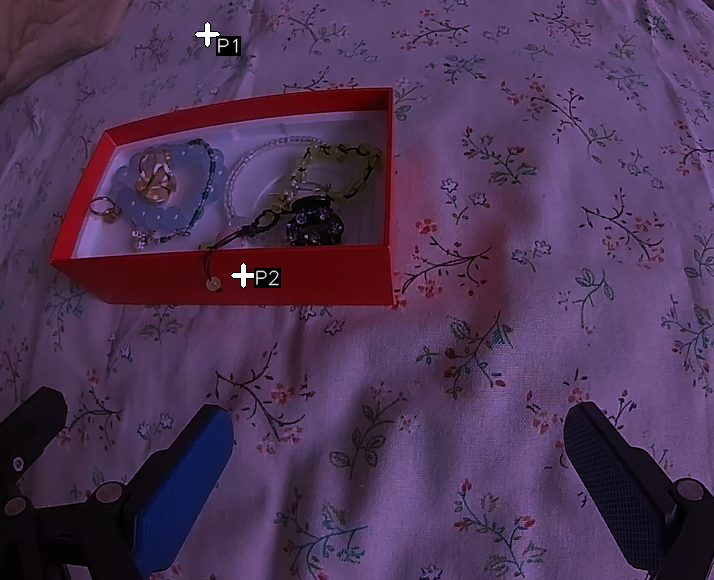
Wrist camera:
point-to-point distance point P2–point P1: 277 mm
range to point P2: 167 mm
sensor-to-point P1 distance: 295 mm
